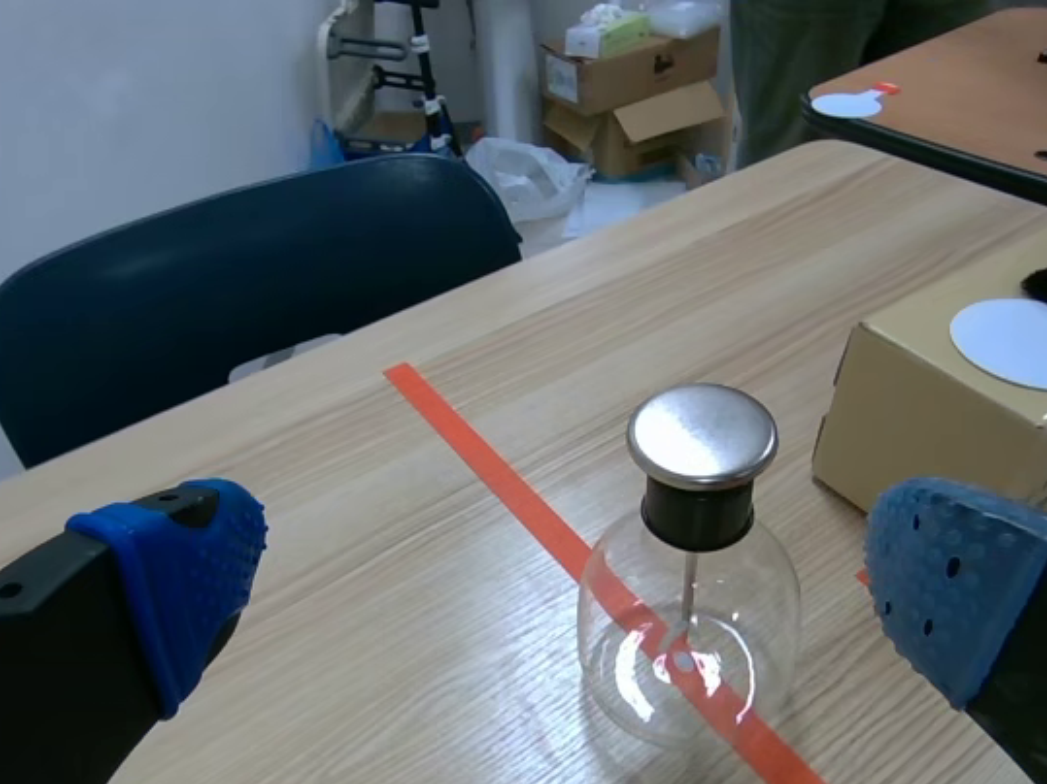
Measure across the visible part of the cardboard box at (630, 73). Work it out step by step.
True size: about 50.2 cm
Edge pixels: (542, 82), (716, 66)
Size in pixels = sqrt((716 - 542)^2 + (82 - 66)^2) = 175 px
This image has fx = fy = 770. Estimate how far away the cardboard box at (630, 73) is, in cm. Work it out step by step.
Distance from the camera = focal length * true size / size in pixels = 770 * 50.2 / 175 = 220.9 cm
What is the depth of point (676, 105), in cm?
213.6
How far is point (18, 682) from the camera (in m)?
0.071
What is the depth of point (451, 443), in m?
0.490
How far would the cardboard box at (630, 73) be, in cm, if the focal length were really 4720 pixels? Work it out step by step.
Distance from the camera = focal length * true size / size in pixels = 4720 * 50.2 / 175 = 1354.0 cm
